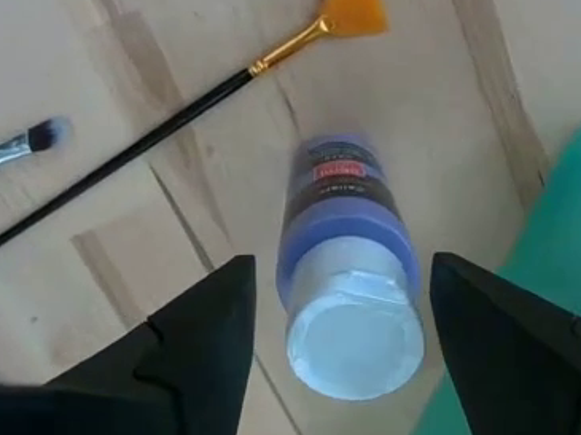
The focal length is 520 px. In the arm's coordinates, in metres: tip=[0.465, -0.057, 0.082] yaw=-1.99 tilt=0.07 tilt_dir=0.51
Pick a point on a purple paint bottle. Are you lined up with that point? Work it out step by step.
Purple paint bottle: at (347, 254)
Spot straight below the gripper: (357, 279)
Error right in the image: about -0.003 m
Error up in the image: about 0.007 m
Image right, in the arm's axes = (cos(yaw), sin(yaw)) = (cos(-1.99), sin(-1.99)) = (-0.407, -0.913)
Image up, in the arm's axes = (-sin(yaw), cos(yaw)) = (0.913, -0.407)
Move = error right * image right + error up * image up = -0.003 * (-0.407, -0.913) + 0.007 * (0.913, -0.407) = (0.008, 0.000) m
Goal = tip + move = (0.465, -0.057) + (0.008, 0.000) = (0.473, -0.057) m
Distance to move = sqrt(0.008^2 + 0.000^2) = 0.008 m
Lined up (within 0.02 m)? 0.008 < 0.02, so yes
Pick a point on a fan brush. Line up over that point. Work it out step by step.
Fan brush: at (347, 2)
Spot straight below the gripper: (357, 279)
Error right in the image: about -0.003 m
Error up in the image: about 0.059 m
Image right, in the arm's axes = (cos(yaw), sin(yaw)) = (cos(-1.99), sin(-1.99)) = (-0.407, -0.913)
Image up, in the arm's axes = (-sin(yaw), cos(yaw)) = (0.913, -0.407)
Move = error right * image right + error up * image up = -0.003 * (-0.407, -0.913) + 0.059 * (0.913, -0.407) = (0.055, -0.021) m
Goal = tip + move = (0.465, -0.057) + (0.055, -0.021) = (0.520, -0.078) m
Distance to move = sqrt(0.055^2 + (-0.021)^2) = 0.059 m
Lined up before the move (within 0.02 m)? 0.059 >= 0.02, so no
